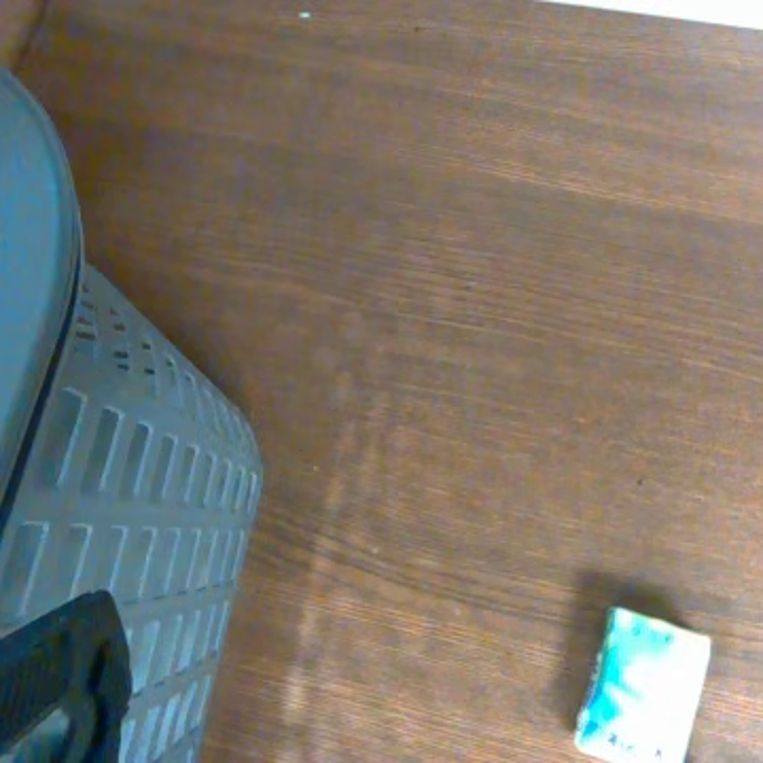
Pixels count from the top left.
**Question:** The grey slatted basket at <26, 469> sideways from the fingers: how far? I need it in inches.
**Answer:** Left: 3.9 in.

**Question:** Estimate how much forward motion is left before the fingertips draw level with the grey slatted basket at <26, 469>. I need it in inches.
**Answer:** Roughly 2.3 in.

